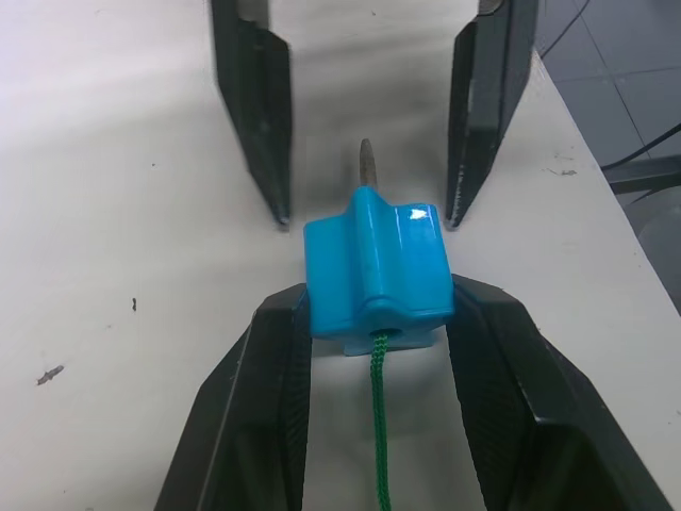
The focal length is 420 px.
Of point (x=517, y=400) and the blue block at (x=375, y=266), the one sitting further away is the blue block at (x=375, y=266).
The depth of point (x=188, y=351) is 4 inches.
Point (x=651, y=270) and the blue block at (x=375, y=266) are 3 inches apart.
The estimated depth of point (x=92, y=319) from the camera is 5 inches.
